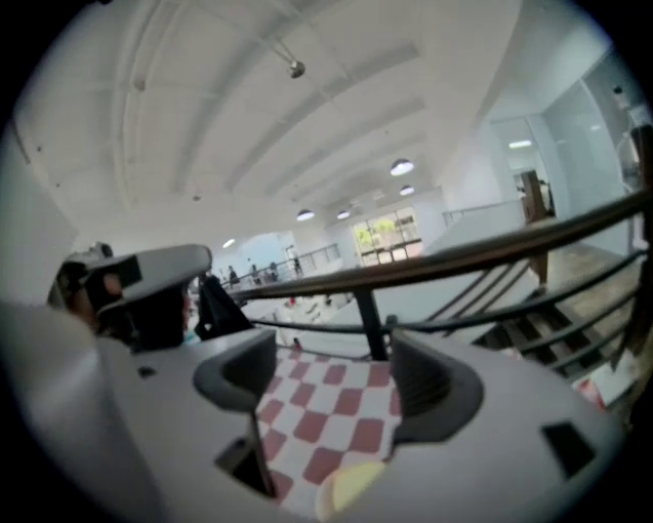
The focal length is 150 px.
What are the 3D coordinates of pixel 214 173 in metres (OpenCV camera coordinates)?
(-2.979, -2.311, 3.246)

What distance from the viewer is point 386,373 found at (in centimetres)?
38.7

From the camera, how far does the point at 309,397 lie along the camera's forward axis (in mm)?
382

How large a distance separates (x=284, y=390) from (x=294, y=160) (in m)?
5.00

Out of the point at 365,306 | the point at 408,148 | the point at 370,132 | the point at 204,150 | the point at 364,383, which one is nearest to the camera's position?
the point at 364,383

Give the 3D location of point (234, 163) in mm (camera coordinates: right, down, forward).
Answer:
(-2400, -2521, 3248)

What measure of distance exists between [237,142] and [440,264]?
13.428ft

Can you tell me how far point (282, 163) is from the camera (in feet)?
13.03

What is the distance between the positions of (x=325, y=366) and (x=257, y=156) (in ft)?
14.32

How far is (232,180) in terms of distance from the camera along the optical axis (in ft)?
12.93

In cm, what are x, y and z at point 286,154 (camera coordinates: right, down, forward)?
(-109.0, -288.5, 359.4)

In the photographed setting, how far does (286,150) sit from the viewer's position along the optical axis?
3426 mm

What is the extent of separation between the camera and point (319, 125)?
2.83 meters

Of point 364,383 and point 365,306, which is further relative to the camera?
point 365,306

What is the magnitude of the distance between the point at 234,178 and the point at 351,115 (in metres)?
3.61

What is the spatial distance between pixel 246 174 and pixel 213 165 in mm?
935

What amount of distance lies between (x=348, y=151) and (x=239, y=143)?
9.702ft

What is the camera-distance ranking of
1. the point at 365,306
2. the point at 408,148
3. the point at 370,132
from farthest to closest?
the point at 408,148 > the point at 370,132 > the point at 365,306

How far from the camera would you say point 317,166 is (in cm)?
437.9

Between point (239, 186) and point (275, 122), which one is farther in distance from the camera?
point (239, 186)

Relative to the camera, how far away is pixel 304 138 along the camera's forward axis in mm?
3179

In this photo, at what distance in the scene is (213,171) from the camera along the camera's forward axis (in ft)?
10.34

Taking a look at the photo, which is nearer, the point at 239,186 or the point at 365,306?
the point at 365,306
